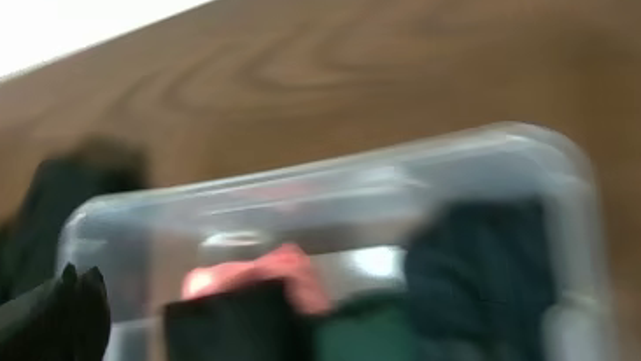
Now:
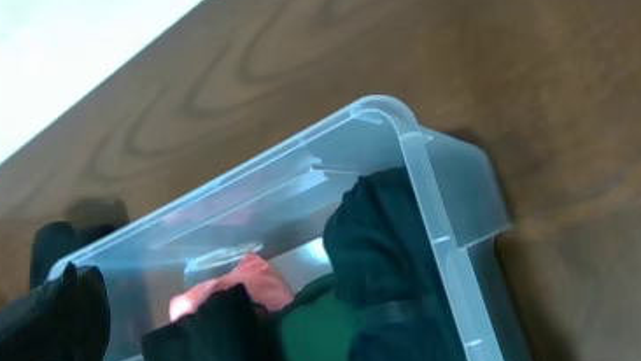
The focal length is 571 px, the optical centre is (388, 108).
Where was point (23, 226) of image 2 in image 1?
[26, 143]
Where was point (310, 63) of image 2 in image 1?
[402, 67]
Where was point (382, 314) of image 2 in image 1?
[450, 352]
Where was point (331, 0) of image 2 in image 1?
[441, 9]
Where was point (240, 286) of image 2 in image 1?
[281, 280]
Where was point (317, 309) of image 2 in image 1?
[369, 326]
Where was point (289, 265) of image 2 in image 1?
[327, 267]
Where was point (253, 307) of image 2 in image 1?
[289, 305]
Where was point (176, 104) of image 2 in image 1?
[235, 68]
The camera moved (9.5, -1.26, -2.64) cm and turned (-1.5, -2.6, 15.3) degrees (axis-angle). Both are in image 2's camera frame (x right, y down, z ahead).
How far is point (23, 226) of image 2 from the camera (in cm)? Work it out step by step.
Match in image 1: (26, 143)
Lens distortion: small
With the camera's turn undone = (26, 143) rotated by (1.5, 2.6, -15.3) degrees = (81, 216)
Shift in x = 81 − 23 = 58 px
Pixels from centre = 81 − 388 = -307 px
Depth = (focal length × move right − pixels from centre × move ahead) / shift = (571 × 9.5 − (-307) × (-2.64)) / 58 = (5424.5 − 810.48) / 58 = 4614.02 / 58 = 79.6 cm
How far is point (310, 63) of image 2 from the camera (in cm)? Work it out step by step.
Match in image 1: (402, 67)
Lens distortion: small
With the camera's turn undone = (402, 67) rotated by (1.5, 2.6, -15.3) degrees = (414, 46)
Shift in x = 414 − 310 = 104 px
Pixels from centre = 414 − 388 = 26 px
Depth = (focal length × move right − pixels from centre × move ahead) / shift = (571 × 9.5 − 26 × (-2.64)) / 104 = (5424.5 − (-68.64)) / 104 = 5493.14 / 104 = 52.8 cm
